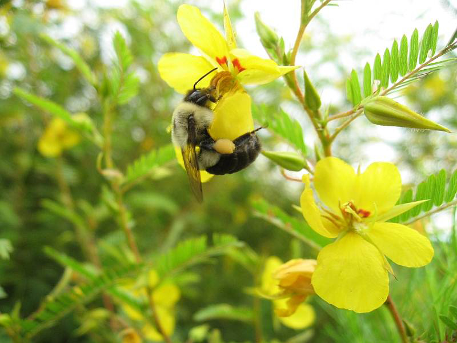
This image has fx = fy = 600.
What's the actual width across the yellow flower at <360, 232>?
Answer: 0.024 meters
